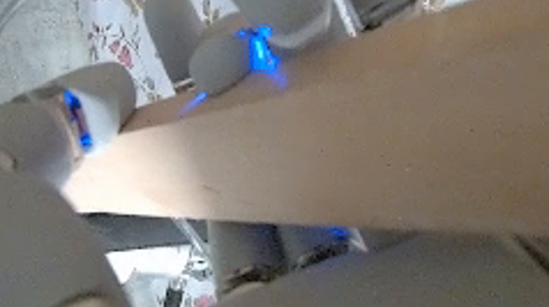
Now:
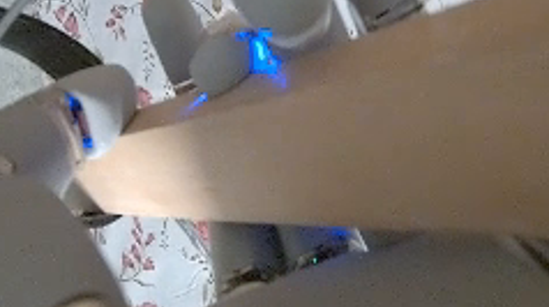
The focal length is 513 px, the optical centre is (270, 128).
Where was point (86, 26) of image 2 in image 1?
[138, 58]
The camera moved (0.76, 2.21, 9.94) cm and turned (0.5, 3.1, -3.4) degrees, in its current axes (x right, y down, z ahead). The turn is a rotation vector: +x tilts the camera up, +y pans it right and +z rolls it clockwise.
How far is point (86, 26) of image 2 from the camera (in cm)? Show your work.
Match in image 1: (138, 58)
Lens distortion: small, but non-square pixels can throw off triangulation
Depth ≈ 77.8 cm
